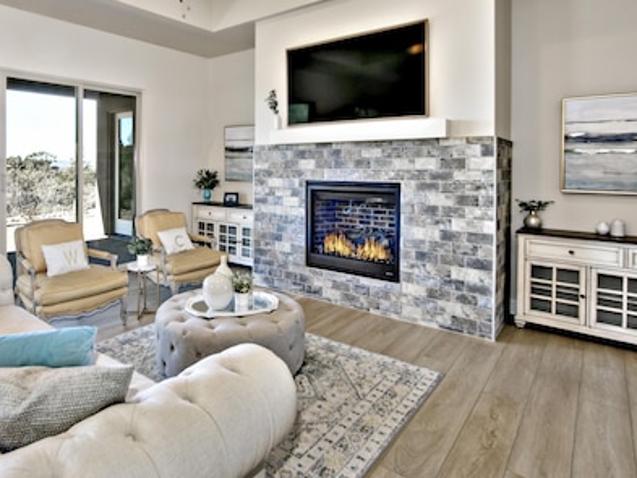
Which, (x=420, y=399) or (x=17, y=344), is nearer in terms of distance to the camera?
(x=17, y=344)

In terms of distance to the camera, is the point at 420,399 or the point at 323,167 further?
the point at 323,167

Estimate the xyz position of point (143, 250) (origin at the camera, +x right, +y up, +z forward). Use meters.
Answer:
(-1.73, -0.11, 3.99)

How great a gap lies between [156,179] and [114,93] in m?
1.25

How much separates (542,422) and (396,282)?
1709 mm

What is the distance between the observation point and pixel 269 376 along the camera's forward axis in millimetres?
1426

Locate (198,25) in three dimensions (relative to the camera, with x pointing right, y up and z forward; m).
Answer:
(-1.42, 2.53, 4.69)

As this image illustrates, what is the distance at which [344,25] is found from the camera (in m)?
4.25

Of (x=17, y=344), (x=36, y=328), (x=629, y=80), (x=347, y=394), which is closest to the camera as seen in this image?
(x=17, y=344)

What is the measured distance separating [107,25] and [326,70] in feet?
8.60

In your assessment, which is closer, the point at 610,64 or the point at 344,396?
the point at 344,396

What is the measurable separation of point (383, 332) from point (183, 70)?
4480 mm

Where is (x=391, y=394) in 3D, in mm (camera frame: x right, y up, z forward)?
(410, -942, 2862)

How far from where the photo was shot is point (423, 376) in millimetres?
3151

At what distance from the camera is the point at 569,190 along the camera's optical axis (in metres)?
4.25

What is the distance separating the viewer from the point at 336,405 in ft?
8.76

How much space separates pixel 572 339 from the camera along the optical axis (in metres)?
4.05

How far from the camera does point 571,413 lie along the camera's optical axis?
9.39ft

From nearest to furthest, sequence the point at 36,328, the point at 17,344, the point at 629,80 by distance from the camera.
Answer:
the point at 17,344
the point at 36,328
the point at 629,80

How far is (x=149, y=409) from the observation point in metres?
1.09

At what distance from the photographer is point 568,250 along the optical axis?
398 cm

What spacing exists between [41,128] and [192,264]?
2374 mm

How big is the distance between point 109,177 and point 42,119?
1081mm
